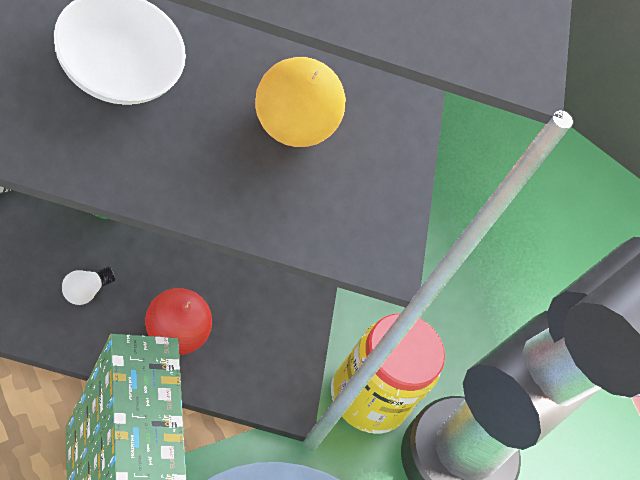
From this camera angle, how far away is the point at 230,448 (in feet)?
5.644

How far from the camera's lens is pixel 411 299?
150.5 cm

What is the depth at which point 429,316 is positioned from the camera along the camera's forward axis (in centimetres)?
187.6

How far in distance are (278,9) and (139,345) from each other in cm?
39.9

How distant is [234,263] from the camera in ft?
5.962

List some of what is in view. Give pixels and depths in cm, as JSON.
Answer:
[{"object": "bulb", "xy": [85, 284], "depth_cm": 171.0}]

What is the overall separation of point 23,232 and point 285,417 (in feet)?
1.059

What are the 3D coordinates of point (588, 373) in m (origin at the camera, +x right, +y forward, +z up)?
(0.230, 1.494, -0.114)

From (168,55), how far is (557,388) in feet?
1.496

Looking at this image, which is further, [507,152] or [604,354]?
[507,152]

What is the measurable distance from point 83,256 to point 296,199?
13.01 inches

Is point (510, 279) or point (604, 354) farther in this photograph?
point (510, 279)

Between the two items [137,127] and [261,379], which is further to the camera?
[261,379]

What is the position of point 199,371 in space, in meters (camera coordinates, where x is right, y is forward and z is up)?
(-0.120, 1.740, -0.131)

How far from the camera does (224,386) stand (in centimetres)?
174.1

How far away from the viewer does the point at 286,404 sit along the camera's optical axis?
175.3 cm

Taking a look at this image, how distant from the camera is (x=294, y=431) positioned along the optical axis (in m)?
1.740

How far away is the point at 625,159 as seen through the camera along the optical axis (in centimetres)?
206.5
